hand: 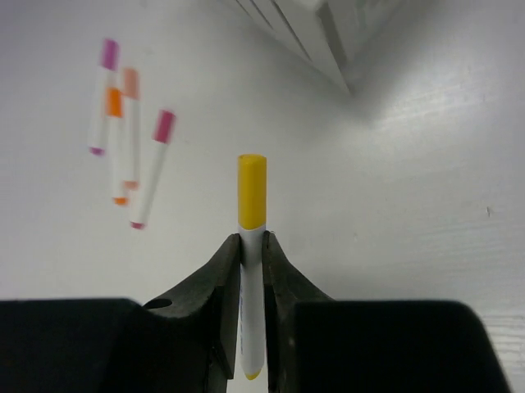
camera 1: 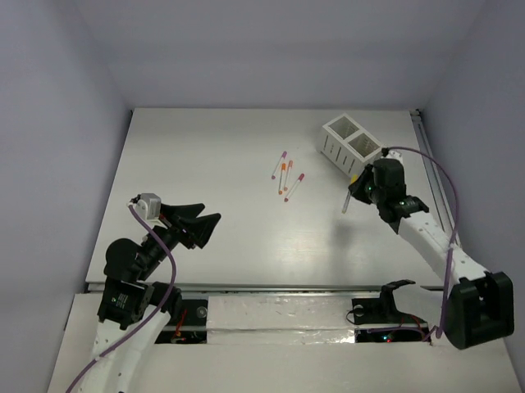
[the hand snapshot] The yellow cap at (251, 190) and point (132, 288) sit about 26.5 cm from each other.
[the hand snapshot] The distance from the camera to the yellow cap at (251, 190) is 13.5 cm.
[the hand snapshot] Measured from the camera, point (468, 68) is 22.5 cm away.
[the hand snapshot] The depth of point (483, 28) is 22.2 cm.
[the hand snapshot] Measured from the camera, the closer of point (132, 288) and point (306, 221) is point (306, 221).
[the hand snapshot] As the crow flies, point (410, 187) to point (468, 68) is 9.2 cm.
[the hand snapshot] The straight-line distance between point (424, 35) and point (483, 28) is 3.6 cm.
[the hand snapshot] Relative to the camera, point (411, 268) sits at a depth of 23.9 cm.
